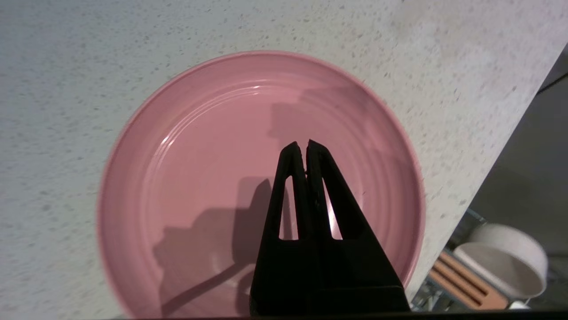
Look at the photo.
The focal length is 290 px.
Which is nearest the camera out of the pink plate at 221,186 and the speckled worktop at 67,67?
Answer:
pink plate
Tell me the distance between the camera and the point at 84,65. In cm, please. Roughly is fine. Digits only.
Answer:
24
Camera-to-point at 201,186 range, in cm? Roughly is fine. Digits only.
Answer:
20
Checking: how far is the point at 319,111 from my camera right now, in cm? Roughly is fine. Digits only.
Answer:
21
